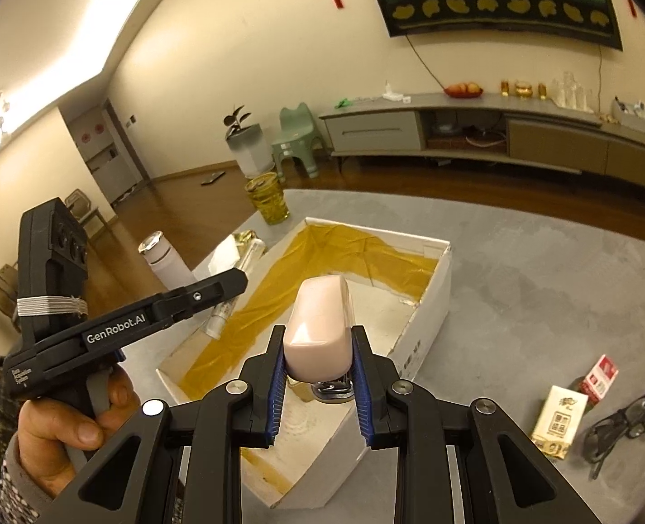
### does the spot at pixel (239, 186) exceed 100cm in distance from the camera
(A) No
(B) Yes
B

